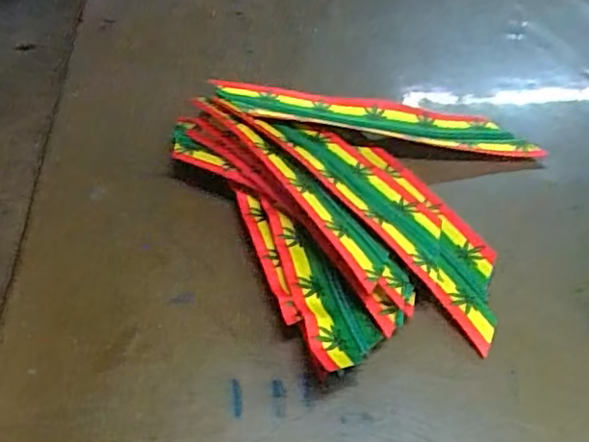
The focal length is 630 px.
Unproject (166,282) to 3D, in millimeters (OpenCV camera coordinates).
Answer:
(-62, 30, 308)

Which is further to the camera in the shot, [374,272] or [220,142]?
[220,142]

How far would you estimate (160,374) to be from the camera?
0.269 meters

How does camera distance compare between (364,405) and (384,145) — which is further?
(384,145)

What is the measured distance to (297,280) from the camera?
28.4 centimetres

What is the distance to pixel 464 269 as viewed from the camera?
0.987 feet

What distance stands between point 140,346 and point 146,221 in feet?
0.275

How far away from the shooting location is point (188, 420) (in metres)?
0.252

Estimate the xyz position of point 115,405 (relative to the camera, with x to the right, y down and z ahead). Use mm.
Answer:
(-74, 75, 258)

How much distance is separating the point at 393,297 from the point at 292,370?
53mm

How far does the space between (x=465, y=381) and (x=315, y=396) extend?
0.208ft

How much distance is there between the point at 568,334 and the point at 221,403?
0.155 meters

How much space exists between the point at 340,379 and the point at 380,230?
0.072 m

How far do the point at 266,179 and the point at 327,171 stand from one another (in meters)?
0.032

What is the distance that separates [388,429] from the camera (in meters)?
0.248

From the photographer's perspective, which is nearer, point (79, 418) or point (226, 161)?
point (79, 418)

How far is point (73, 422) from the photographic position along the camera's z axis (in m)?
0.251

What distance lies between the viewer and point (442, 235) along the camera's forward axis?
309mm

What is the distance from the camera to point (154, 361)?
0.274m

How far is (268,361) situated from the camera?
10.69 inches

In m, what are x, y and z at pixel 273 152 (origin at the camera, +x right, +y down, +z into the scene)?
(-0.011, -0.035, 0.321)

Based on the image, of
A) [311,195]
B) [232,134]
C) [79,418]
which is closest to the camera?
[79,418]

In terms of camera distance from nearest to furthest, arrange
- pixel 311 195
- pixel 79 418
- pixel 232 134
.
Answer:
pixel 79 418, pixel 311 195, pixel 232 134
